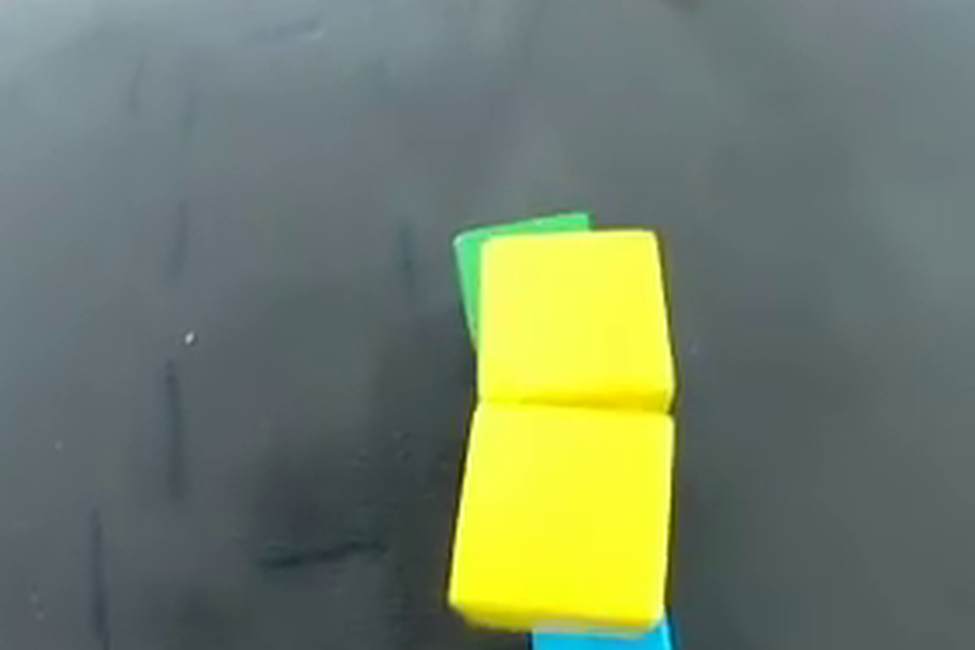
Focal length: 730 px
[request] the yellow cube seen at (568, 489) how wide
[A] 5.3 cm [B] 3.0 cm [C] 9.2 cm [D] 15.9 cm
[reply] B
